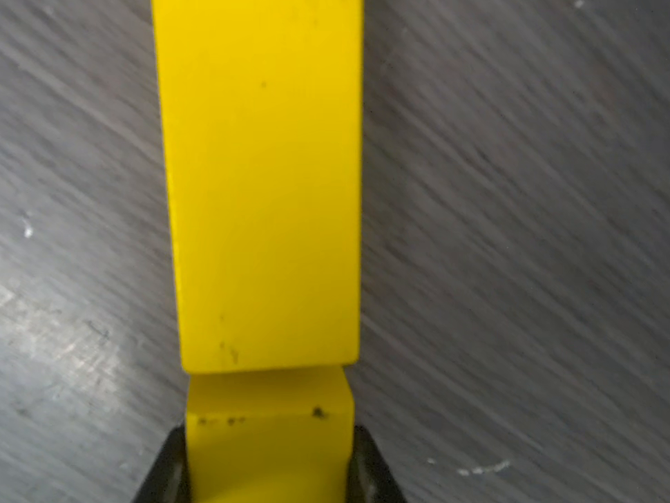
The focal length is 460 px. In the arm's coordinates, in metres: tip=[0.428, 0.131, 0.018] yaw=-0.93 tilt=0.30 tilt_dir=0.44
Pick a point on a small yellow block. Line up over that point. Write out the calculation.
Small yellow block: pixel (270, 484)
Spot straight below the gripper: (280, 448)
Error right in the image ≈ -0.003 m
Error up in the image ≈ 0.003 m
Image right, in the arm's axes = (cos(yaw), sin(yaw)) = (cos(-0.93), sin(-0.93)) = (0.598, -0.802)
Image up, in the arm's axes = (-sin(yaw), cos(yaw)) = (0.802, 0.598)
Move = error right × image right + error up × image up = -0.003 × (0.598, -0.802) + 0.003 × (0.802, 0.598) = (0.001, 0.004) m
New position = tip + move = (0.428, 0.131) + (0.001, 0.004) = (0.429, 0.135) m
Distance to move = √(0.001² + 0.004²) = 0.004 m
Lined up already (within 0.02 m)? 0.004 < 0.02, so yes
